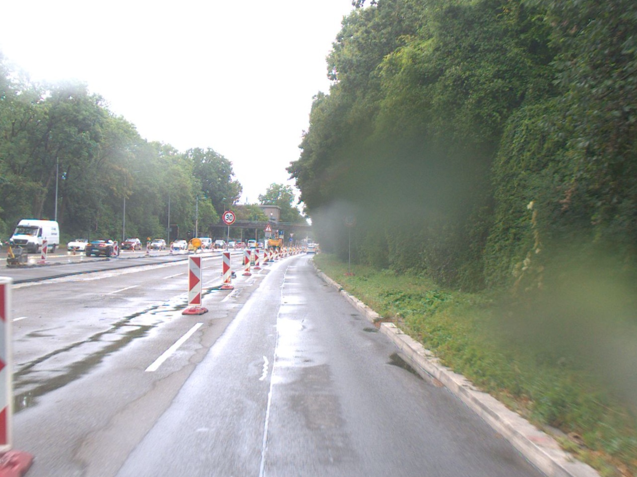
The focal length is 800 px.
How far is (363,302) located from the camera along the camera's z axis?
20094 millimetres

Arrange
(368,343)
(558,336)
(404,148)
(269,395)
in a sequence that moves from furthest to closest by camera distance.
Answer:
(404,148)
(368,343)
(558,336)
(269,395)

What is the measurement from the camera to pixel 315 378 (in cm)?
928

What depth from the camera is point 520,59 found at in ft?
66.0

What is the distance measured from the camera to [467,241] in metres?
23.2

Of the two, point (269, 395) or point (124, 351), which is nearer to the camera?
point (269, 395)

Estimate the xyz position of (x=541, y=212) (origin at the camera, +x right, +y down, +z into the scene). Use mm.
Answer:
(4330, -481, 15561)

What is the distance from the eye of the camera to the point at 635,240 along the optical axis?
46.5ft

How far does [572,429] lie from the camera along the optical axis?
632cm

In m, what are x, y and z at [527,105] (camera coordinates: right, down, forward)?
(4.97, -3.02, 19.09)

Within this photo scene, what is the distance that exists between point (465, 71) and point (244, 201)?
18695mm

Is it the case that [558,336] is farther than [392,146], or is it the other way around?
[392,146]

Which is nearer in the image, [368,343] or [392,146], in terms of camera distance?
[368,343]

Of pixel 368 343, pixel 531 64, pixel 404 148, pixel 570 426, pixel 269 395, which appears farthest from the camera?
pixel 404 148

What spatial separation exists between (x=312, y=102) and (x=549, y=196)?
4125cm

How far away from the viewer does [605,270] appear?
1546 centimetres

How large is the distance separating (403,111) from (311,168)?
3437 cm

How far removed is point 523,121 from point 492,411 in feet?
41.6

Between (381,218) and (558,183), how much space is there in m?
27.3

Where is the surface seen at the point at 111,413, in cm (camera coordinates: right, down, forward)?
(-185, 150, 715)

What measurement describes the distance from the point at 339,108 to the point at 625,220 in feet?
107

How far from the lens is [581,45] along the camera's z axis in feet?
42.3

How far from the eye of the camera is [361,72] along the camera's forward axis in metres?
39.3
